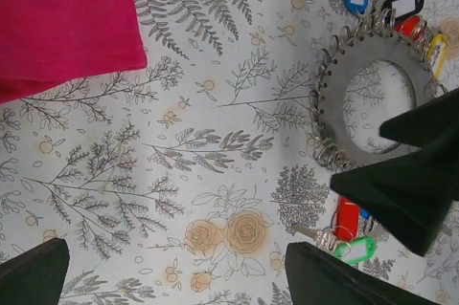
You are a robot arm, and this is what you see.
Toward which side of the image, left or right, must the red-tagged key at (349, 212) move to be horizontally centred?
left

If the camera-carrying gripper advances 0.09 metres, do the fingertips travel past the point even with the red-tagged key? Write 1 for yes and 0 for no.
0

